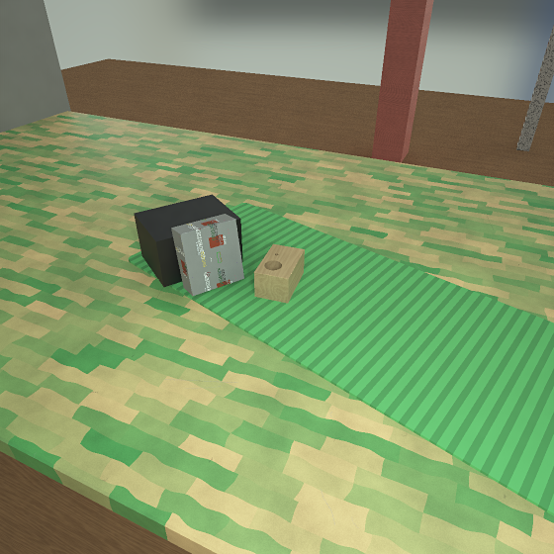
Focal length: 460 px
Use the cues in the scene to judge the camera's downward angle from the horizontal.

35 degrees

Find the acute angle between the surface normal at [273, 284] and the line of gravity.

90 degrees

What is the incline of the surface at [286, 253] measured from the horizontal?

0 degrees

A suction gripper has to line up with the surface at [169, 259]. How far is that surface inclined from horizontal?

90 degrees

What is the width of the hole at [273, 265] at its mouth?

2.2 centimetres

